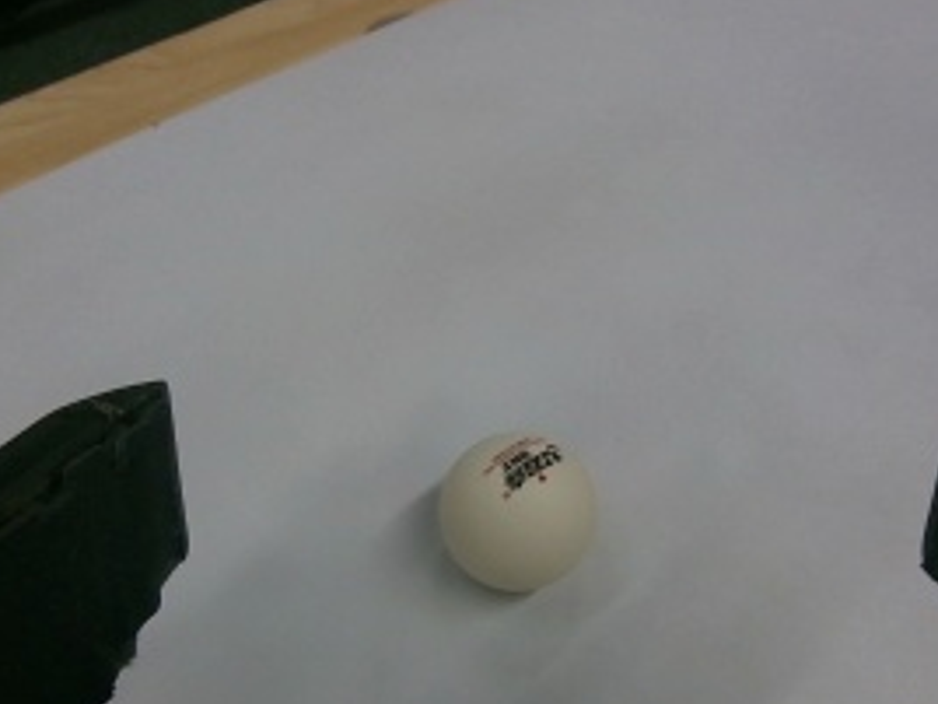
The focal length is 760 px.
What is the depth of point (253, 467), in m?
0.225
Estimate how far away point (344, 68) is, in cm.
35.3
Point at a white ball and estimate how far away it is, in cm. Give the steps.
Location: (516, 506)
Edges: (439, 513), (593, 513)
Span in the image = 593 - 439 = 154 px
True span ~ 3.8 cm
Depth = focal length * true span / span in the image = 760 * 3.8 / 154 = 18.8 cm
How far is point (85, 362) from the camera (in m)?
0.247
